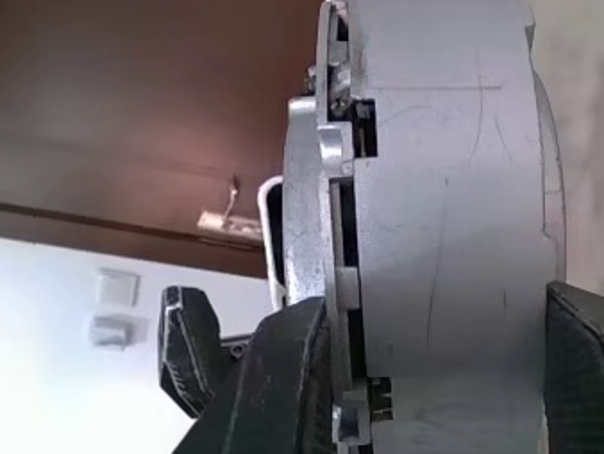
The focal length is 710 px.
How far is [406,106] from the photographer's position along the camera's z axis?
0.329ft

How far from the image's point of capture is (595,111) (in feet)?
1.058

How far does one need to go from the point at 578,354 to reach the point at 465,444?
0.094 ft

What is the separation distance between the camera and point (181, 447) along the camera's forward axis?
0.228 ft

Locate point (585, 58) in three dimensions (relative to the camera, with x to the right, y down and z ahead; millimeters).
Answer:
(142, -85, 343)

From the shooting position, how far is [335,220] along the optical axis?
10.0cm

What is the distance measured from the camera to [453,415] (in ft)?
0.326

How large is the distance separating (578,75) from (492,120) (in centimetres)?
28.4

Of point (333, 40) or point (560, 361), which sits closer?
point (560, 361)

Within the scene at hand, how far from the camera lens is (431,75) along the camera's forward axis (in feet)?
0.335

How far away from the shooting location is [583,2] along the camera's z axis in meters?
0.354

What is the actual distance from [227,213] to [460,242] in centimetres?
123.0

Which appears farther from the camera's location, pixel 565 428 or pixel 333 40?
pixel 333 40

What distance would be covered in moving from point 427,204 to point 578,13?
31.1 cm

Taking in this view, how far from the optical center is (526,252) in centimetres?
9.3

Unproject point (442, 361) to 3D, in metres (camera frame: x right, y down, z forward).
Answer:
(0.020, 0.019, 0.097)

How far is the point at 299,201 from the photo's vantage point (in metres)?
0.108

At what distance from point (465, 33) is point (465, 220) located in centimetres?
3.1

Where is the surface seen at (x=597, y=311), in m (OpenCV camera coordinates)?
(0.035, 0.010, 0.081)

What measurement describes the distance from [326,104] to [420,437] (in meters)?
0.051
